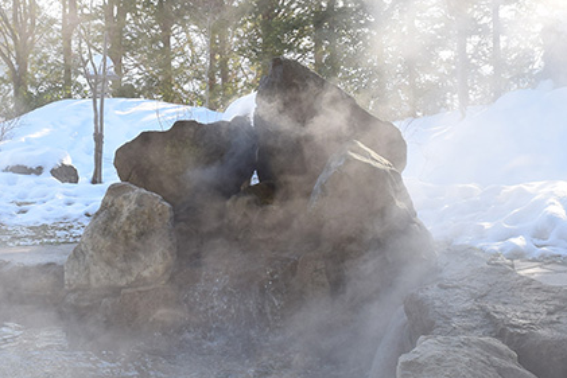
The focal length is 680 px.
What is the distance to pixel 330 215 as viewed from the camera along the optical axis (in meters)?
4.39

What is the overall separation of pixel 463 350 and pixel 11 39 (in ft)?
67.8

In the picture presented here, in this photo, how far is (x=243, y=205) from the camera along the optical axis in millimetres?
4961

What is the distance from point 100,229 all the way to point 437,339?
264cm

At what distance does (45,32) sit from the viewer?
20026 millimetres

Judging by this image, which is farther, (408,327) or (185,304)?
(185,304)

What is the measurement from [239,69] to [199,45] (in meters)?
1.24

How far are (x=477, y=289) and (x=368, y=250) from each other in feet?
3.54

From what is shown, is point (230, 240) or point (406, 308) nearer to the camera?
point (406, 308)

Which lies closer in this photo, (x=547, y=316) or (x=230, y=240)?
(x=547, y=316)

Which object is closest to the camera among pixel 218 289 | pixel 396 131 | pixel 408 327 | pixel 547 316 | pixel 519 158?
pixel 547 316

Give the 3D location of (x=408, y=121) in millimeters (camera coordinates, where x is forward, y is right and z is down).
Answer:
(15594, 2838, -1559)

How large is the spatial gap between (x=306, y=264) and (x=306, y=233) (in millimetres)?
275

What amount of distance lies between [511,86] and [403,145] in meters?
16.7

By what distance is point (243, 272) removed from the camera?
4567mm

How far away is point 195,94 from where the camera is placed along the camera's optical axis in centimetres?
1837

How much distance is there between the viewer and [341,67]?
51.7 feet

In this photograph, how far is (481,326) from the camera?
118 inches

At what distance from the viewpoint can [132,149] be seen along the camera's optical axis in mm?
5178

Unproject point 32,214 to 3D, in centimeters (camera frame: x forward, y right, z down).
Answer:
(871, -322, 32)

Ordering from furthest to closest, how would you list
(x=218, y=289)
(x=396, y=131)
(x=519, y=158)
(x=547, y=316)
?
(x=519, y=158)
(x=396, y=131)
(x=218, y=289)
(x=547, y=316)

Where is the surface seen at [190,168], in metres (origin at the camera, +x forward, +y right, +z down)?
(5.18, -0.71, -0.16)

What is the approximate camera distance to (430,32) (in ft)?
57.5
